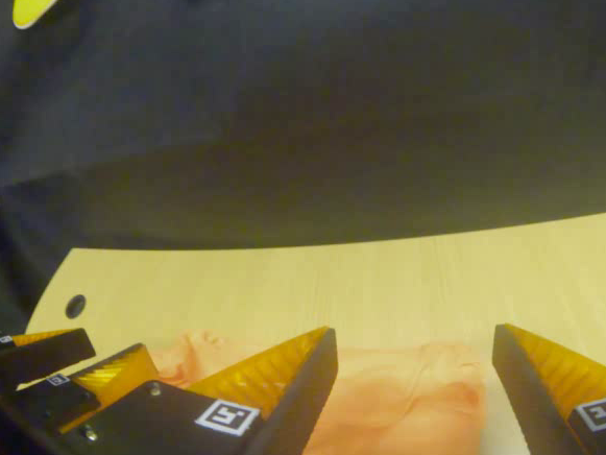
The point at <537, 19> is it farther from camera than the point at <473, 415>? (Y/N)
N
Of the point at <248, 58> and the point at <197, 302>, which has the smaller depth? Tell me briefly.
The point at <248, 58> sits closer.
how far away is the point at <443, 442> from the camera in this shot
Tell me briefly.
The depth is 9.0 in.
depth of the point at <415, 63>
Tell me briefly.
10.1 in, roughly.
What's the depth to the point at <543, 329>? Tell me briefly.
Close to 11.2 in.
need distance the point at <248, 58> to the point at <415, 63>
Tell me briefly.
It comes to 6.4 in.
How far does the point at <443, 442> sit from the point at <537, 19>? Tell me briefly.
I get 17.9 in.
